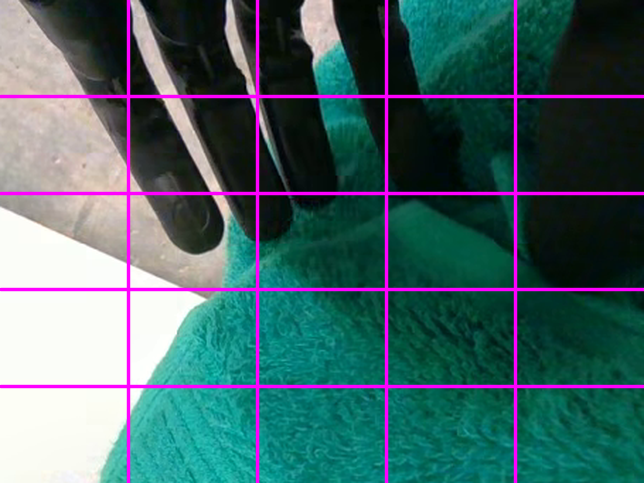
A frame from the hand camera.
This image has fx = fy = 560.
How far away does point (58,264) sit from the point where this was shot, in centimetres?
45.1 cm.
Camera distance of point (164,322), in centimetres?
46.5 cm.
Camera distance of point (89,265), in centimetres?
47.5 cm.
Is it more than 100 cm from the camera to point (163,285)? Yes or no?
No.
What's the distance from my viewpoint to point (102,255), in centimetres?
50.1 cm.
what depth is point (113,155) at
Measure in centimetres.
50.3 cm.
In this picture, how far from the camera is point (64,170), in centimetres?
49.6 cm.
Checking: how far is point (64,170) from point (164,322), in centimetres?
16.0 cm.
